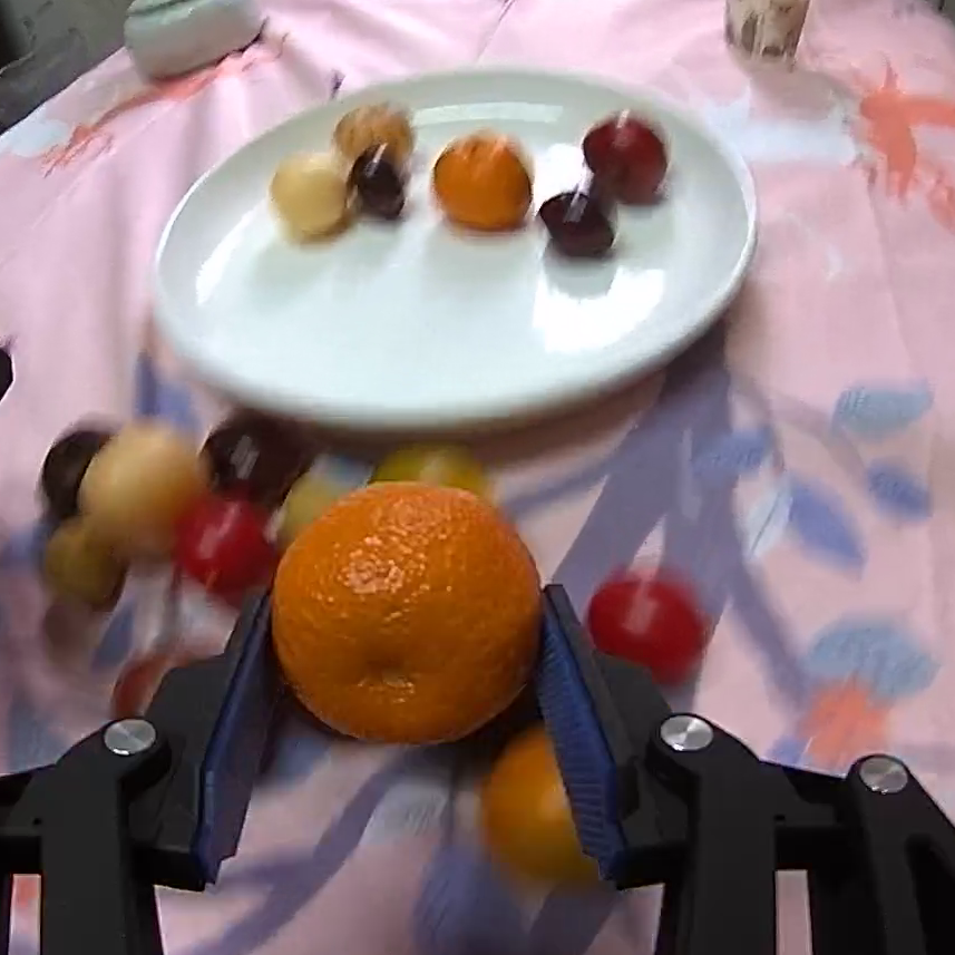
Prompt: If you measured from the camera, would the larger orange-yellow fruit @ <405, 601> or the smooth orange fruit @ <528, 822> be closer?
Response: The larger orange-yellow fruit

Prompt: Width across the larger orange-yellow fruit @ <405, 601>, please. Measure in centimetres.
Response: 4.4 cm

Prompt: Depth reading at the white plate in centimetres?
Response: 26.2 cm

